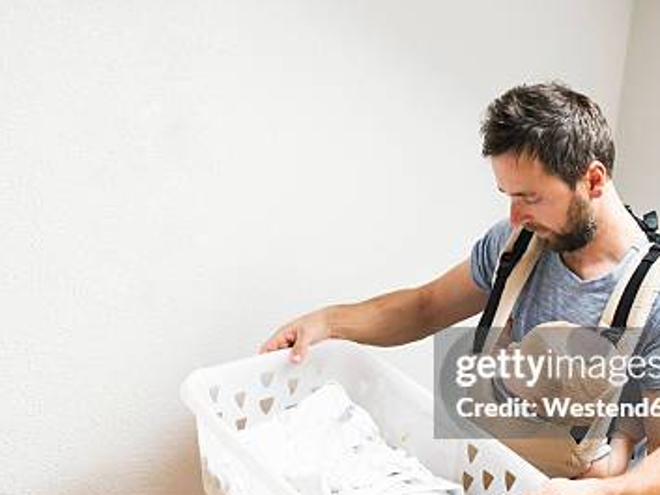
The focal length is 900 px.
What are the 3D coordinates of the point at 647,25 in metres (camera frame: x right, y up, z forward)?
(0.73, 0.51, 2.06)

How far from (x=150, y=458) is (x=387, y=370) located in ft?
1.38

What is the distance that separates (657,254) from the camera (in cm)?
128

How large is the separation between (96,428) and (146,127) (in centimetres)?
48

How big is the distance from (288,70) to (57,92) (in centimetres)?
41

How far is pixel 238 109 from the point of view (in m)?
1.42

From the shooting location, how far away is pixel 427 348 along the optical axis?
1983mm

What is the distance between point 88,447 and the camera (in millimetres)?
1400

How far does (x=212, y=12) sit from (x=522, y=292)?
651 millimetres

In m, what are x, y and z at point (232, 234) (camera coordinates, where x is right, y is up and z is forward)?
(-0.16, 0.02, 1.49)

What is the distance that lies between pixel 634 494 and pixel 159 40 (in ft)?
2.95

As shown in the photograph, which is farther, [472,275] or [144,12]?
[472,275]

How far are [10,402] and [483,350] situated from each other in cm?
74

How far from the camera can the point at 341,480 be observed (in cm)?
119

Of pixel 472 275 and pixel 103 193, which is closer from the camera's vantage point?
pixel 103 193

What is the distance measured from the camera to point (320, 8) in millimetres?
1481

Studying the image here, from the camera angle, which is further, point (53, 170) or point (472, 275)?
point (472, 275)

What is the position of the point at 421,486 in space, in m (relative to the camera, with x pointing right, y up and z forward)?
(0.12, -0.32, 1.19)

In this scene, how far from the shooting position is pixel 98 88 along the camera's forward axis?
49.1 inches

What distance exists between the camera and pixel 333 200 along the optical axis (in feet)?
5.36

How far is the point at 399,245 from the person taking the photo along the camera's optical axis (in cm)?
181
